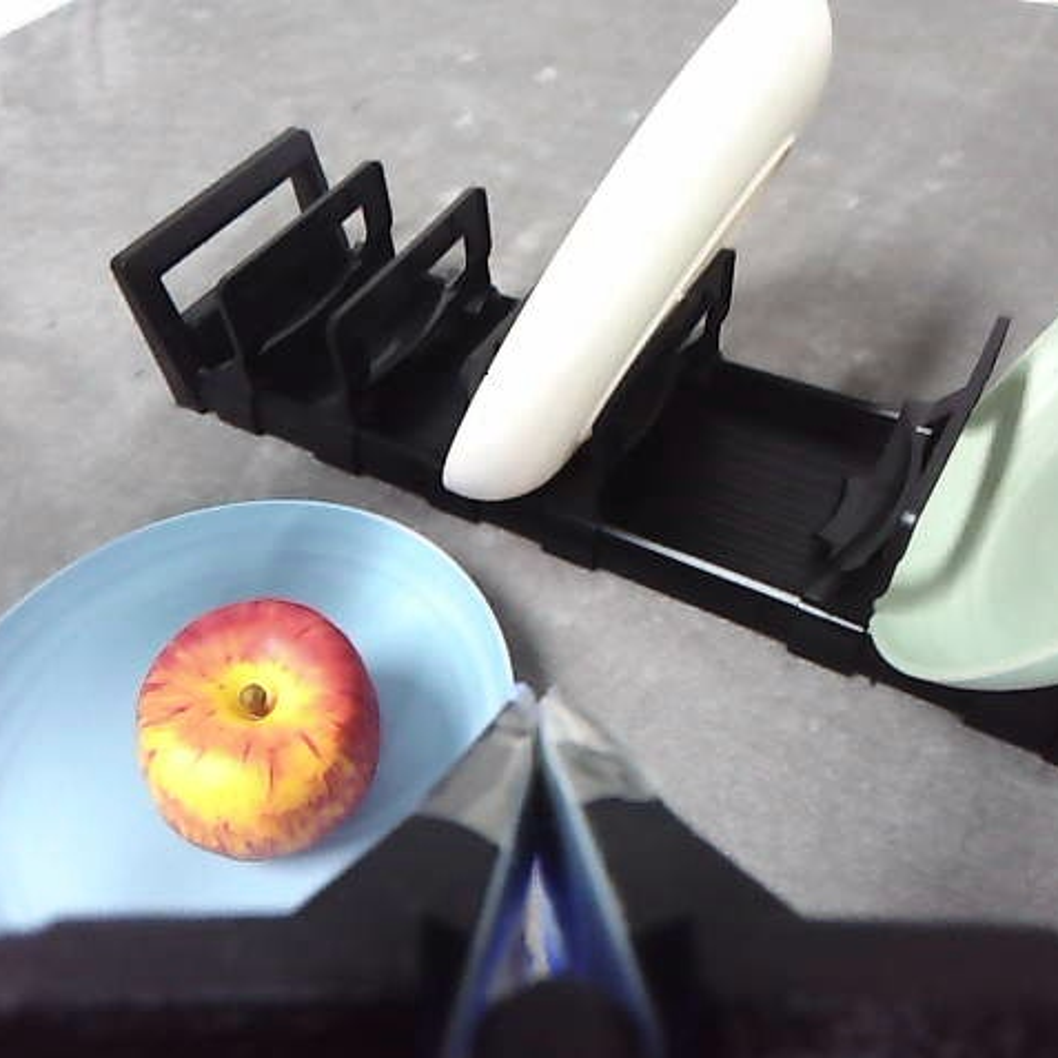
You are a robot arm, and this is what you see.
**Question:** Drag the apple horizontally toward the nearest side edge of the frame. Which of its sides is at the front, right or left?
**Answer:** Left

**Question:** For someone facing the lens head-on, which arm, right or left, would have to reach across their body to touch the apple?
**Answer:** Left

